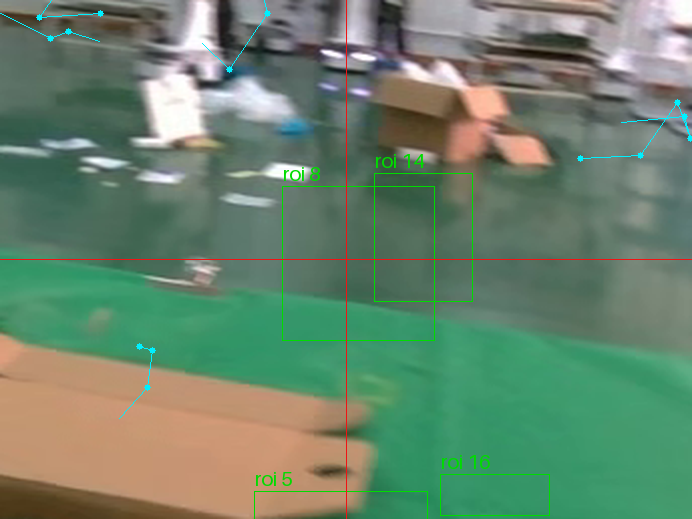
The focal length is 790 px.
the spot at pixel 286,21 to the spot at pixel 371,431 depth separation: 4.96 m
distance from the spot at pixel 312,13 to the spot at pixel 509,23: 1.33 m
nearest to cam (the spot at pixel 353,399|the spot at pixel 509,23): The spot at pixel 353,399
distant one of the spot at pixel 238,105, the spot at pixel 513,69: The spot at pixel 513,69
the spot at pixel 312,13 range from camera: 5.48 m
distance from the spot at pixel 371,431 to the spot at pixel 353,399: 0.04 m
